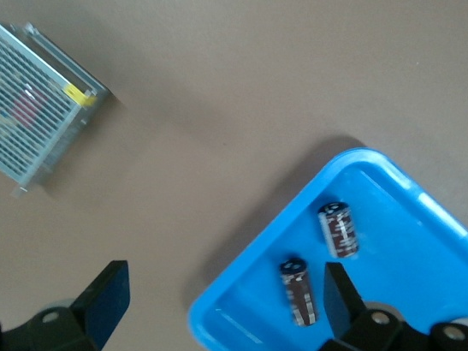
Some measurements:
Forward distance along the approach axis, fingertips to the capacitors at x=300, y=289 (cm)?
15.2
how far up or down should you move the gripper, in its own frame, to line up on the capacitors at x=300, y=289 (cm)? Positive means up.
-8.4
